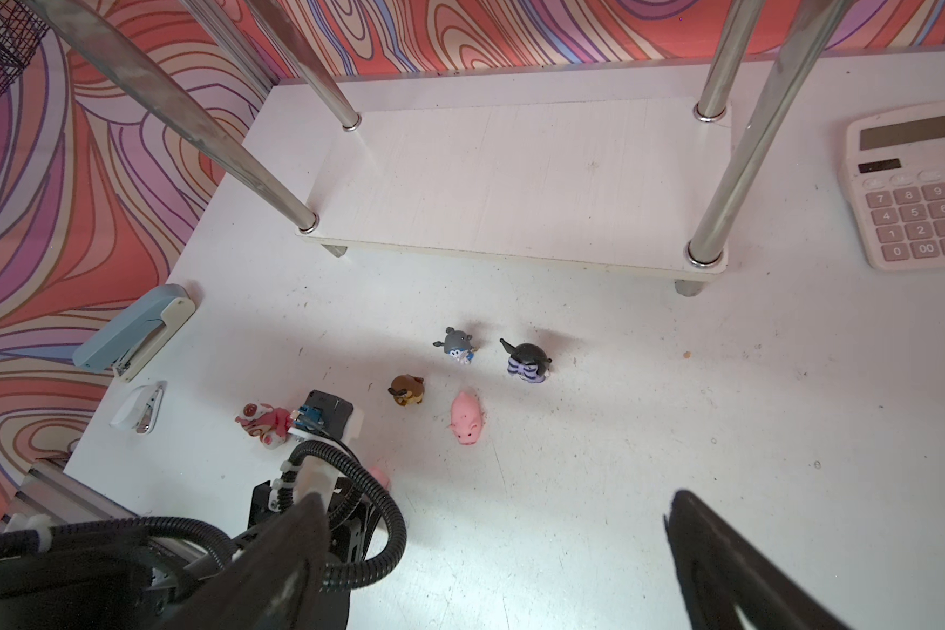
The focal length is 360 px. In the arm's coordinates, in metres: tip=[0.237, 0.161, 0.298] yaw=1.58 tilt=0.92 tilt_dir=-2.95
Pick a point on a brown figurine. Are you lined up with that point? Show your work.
Brown figurine: pixel (406, 390)
Spot straight below the gripper: (565, 494)
Gap right in the image ~ -0.159 m
Gap up in the image ~ 0.093 m
Image right, in the arm's axes = (cos(yaw), sin(yaw)) = (cos(1.58), sin(1.58)) = (-0.009, 1.000)
Image up, in the arm's axes = (-sin(yaw), cos(yaw)) = (-1.000, -0.009)
Move = gap right * image right + gap up * image up = -0.159 * (-0.009, 1.000) + 0.093 * (-1.000, -0.009) = (-0.092, -0.160) m
Goal = tip + move = (0.237, 0.161) + (-0.092, -0.160) = (0.145, 0.001) m
Distance to move = sqrt((-0.092)**2 + (-0.160)**2) = 0.185 m
Lined up (within 0.02 m)? 0.185 >= 0.02, so no
